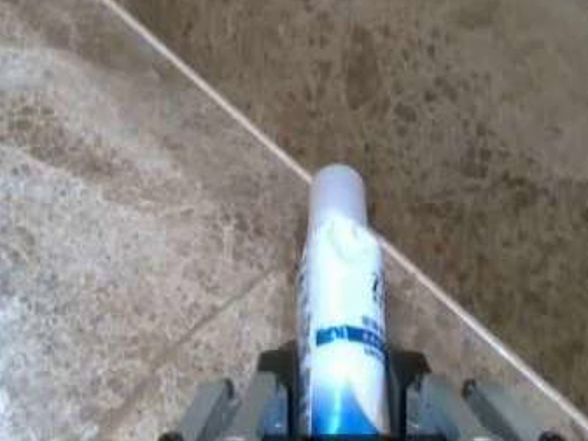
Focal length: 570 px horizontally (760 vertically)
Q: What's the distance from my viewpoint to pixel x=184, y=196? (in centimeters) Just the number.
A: 26.9
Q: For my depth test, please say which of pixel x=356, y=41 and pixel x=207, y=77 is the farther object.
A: pixel x=207, y=77
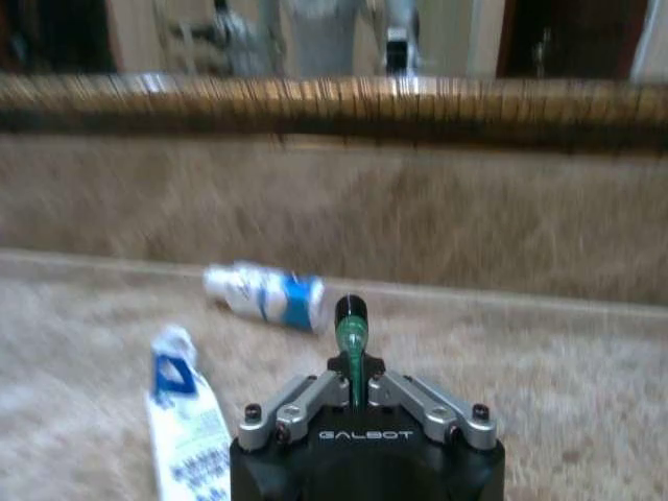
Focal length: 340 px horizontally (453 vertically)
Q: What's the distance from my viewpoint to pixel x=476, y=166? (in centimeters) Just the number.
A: 35.9
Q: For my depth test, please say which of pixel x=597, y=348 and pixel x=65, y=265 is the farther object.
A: pixel x=65, y=265
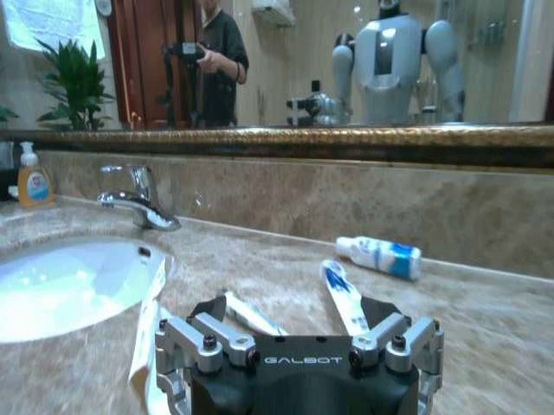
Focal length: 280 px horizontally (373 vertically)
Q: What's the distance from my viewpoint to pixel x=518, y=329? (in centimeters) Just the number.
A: 34.4
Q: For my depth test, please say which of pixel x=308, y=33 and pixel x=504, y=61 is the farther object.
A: pixel x=308, y=33
